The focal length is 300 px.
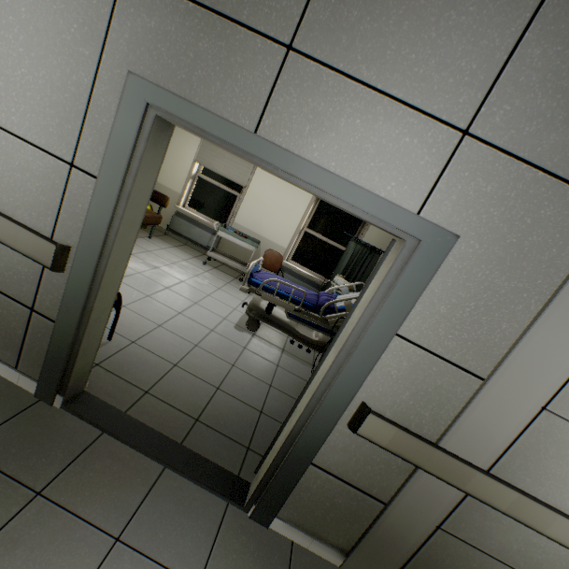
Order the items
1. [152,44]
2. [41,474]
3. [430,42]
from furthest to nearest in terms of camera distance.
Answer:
[41,474]
[152,44]
[430,42]

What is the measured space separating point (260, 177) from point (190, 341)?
4179 mm

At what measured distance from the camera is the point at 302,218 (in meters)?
6.46

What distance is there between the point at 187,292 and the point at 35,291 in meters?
2.78

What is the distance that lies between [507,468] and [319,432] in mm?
1071

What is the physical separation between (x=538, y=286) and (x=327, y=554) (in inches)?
83.1

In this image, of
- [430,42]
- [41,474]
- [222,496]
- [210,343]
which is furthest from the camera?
[210,343]

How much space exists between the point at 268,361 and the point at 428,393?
2.55m

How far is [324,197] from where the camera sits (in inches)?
60.6

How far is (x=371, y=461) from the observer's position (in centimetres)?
183

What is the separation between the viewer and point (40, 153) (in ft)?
5.68

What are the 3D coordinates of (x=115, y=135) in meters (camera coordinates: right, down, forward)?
(-0.92, -0.81, 1.61)

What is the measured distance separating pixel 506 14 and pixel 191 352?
11.4ft

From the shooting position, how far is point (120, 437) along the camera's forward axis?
207 cm

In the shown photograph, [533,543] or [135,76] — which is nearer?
[135,76]

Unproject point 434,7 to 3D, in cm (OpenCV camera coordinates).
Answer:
(66, -121, 132)

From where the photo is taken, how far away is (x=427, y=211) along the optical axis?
1.49m

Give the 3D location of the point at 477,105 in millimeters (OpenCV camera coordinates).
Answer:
(876, -813, 1372)

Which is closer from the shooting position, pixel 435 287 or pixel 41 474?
pixel 435 287

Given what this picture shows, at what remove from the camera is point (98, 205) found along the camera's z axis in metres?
1.71

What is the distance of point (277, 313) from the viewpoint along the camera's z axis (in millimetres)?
4665

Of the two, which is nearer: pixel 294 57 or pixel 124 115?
pixel 294 57

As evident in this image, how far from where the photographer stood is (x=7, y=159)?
69.6 inches
